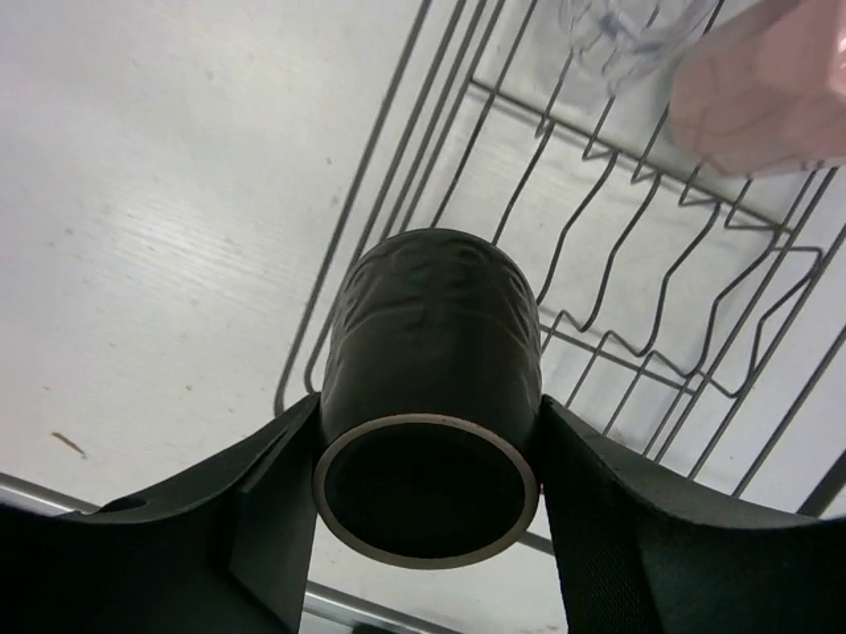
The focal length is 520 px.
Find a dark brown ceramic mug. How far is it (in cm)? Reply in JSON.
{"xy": [427, 481], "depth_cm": 11.8}
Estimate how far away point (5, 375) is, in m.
0.350
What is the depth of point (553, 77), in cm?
30.0
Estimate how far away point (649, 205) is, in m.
0.317
